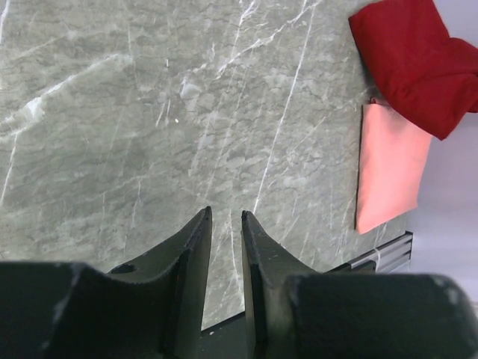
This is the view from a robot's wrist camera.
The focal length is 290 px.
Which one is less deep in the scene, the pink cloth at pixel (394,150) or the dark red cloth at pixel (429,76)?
dark red cloth

